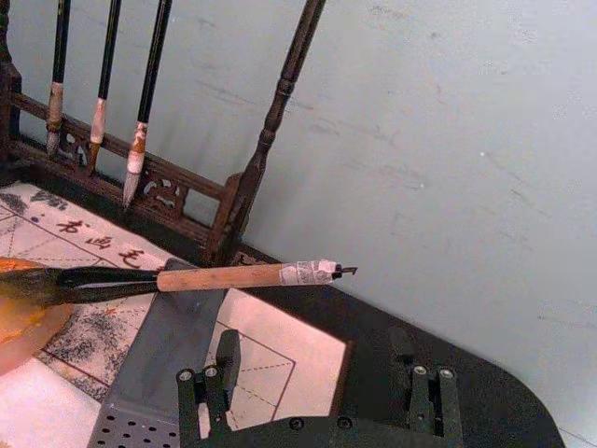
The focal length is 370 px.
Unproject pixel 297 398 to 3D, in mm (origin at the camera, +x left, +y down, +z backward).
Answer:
(-1, 137, -288)

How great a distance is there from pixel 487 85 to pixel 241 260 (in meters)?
0.30

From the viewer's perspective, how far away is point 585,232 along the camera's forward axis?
359 mm

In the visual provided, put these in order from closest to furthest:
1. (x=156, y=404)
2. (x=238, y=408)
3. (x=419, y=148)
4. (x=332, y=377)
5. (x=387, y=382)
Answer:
(x=156, y=404) → (x=238, y=408) → (x=332, y=377) → (x=387, y=382) → (x=419, y=148)

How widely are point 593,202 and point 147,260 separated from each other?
1.427 feet

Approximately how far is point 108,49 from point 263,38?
0.508 feet

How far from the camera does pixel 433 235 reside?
1.315ft

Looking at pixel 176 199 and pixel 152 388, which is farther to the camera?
pixel 176 199

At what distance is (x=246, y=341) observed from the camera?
32.0 centimetres

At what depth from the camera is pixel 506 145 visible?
1.150 feet

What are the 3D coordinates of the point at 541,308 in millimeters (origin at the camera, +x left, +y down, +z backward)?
(-268, 92, -397)

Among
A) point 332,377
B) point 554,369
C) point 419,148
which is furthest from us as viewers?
point 554,369

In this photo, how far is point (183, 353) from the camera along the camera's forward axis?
214 mm

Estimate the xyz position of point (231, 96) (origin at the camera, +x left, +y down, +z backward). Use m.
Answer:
(0.072, -0.142, -0.407)

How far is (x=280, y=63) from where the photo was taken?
0.38 metres

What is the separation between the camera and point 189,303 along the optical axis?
0.25 meters

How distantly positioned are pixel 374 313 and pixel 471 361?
12.1 centimetres

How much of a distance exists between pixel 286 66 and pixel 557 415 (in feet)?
1.63

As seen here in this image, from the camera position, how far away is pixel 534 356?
1.374ft

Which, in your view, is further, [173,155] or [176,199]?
[173,155]

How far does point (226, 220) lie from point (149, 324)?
115 mm

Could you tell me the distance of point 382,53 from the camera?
1.152 ft

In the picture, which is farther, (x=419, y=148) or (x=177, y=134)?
(x=177, y=134)
